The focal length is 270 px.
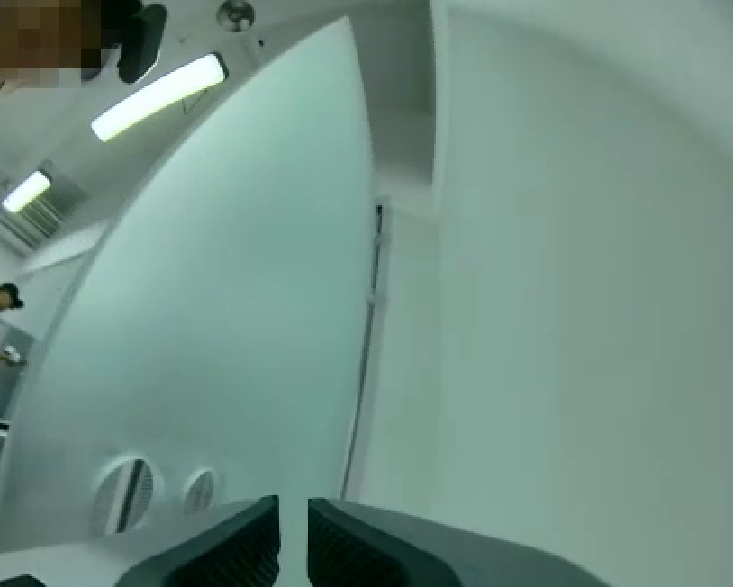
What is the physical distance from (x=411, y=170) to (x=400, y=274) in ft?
2.346

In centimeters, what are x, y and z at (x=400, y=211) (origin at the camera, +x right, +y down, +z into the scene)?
(15.9, -37.0, 128.3)

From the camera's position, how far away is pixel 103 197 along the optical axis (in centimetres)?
224.8

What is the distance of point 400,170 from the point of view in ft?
4.870

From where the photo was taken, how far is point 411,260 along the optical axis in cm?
111.0

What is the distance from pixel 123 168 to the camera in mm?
2296

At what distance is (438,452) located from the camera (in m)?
0.694

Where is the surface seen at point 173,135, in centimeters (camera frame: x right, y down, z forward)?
(-174.4, -168.6, 217.6)

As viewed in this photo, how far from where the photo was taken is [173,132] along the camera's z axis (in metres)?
2.155

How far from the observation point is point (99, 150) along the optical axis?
2051 mm

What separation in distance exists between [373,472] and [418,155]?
5.158 ft

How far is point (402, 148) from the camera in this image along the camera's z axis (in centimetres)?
162.5

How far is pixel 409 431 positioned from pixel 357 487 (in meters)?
0.220

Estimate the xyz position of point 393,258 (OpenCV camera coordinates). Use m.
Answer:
(0.107, -0.139, 1.123)

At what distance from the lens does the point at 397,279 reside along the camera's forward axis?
1.058 meters
